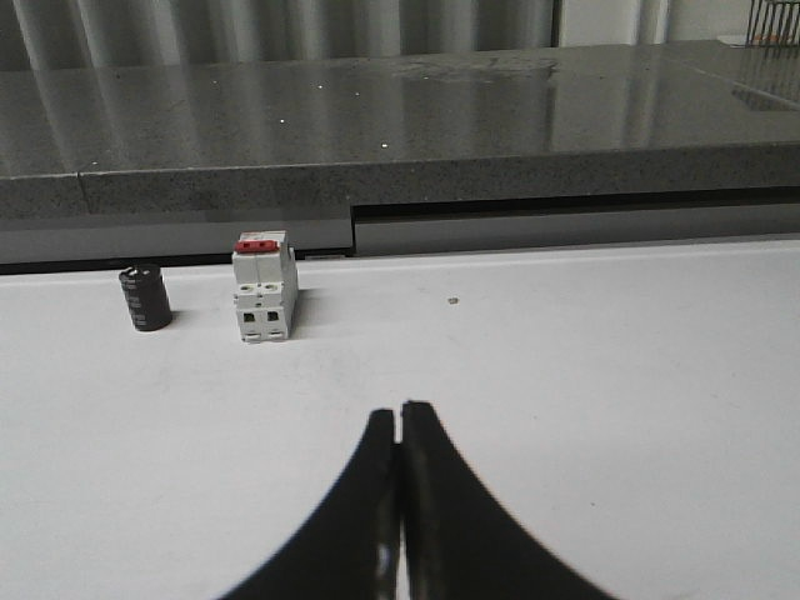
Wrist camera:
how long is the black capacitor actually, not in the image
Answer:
Probably 5.1 centimetres.
